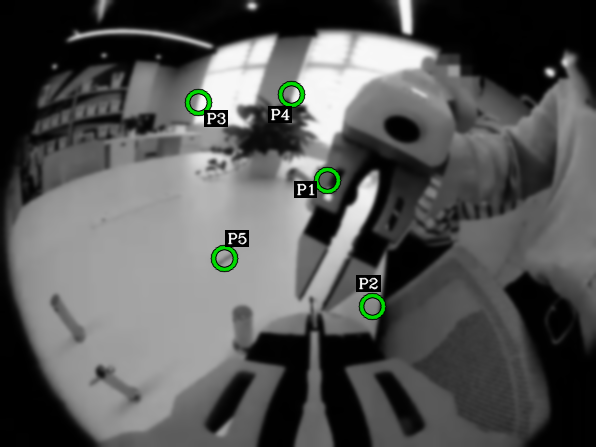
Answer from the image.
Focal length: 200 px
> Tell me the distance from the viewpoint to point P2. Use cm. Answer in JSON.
{"answer_cm": 29.3}
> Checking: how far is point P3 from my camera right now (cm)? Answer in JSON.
{"answer_cm": 301.2}
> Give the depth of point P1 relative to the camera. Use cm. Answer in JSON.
{"answer_cm": 14.3}
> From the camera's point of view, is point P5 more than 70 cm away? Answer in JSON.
{"answer": false}
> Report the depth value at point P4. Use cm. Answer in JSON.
{"answer_cm": 227.4}
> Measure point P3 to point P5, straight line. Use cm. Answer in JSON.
{"answer_cm": 438.8}
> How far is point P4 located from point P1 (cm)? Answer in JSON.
{"answer_cm": 280.6}
